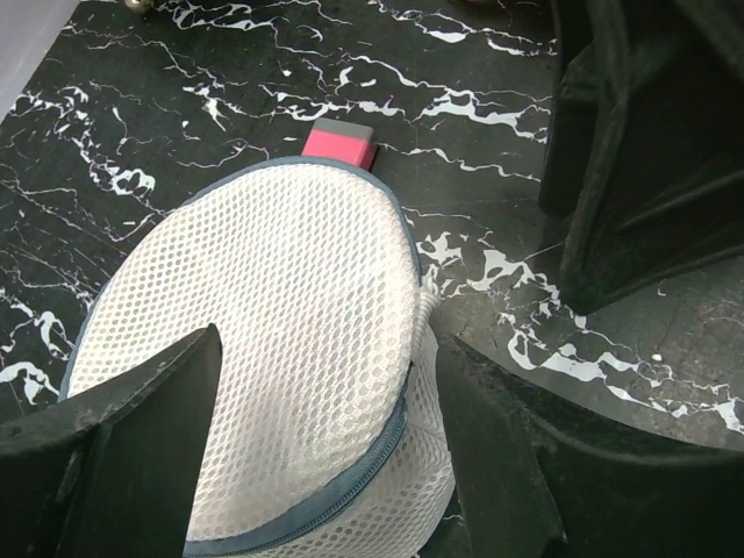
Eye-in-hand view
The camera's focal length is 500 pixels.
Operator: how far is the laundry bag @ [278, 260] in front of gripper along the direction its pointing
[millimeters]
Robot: around 52 mm
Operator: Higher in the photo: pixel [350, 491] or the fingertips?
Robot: the fingertips
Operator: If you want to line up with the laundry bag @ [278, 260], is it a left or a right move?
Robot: left
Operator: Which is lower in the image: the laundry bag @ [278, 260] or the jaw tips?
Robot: the jaw tips
